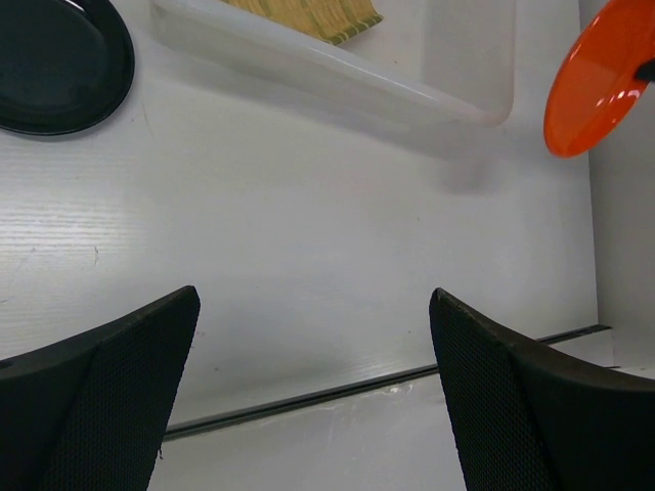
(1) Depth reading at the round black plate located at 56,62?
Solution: About 34.0 centimetres
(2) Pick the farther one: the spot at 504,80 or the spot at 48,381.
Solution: The spot at 504,80
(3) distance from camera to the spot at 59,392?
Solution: About 7.2 centimetres
